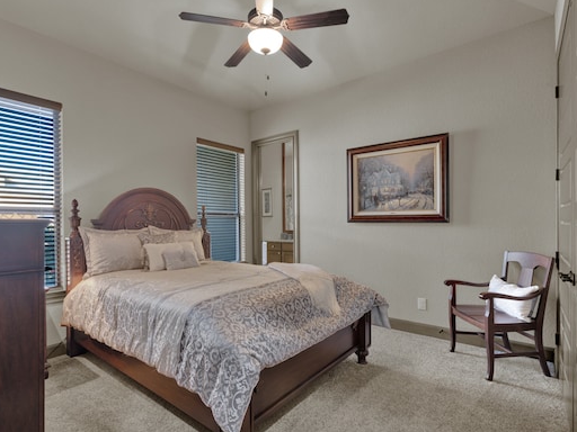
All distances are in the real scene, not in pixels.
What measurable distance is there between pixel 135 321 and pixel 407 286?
2.81 metres

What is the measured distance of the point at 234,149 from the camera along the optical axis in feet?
16.2

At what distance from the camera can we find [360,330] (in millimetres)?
2811

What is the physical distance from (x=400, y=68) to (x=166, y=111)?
285 centimetres

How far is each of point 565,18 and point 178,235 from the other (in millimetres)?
3648

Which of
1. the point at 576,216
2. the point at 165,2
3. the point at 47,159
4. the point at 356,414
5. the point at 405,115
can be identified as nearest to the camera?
the point at 576,216

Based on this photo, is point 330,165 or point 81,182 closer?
point 81,182

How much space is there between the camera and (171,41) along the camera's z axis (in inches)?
123

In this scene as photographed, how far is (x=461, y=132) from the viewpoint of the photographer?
3.29 m

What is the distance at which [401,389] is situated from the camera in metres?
2.34

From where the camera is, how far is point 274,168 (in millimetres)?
5378

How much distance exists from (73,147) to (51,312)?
160 centimetres

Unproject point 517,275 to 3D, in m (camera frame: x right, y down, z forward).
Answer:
(2.11, 0.54, 3.01)

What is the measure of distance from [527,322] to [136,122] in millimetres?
4271

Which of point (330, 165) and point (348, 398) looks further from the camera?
point (330, 165)

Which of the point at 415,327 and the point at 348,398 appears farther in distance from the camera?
the point at 415,327

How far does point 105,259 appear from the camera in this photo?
2933 mm

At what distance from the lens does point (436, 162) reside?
3.42 m

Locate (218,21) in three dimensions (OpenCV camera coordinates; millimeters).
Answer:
(-495, -1361, 2246)

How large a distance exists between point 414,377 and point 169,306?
1.94m

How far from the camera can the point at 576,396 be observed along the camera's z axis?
1.63 meters

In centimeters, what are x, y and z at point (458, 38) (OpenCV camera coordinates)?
(165, -173, 317)

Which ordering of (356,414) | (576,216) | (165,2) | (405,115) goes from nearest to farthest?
(576,216) → (356,414) → (165,2) → (405,115)
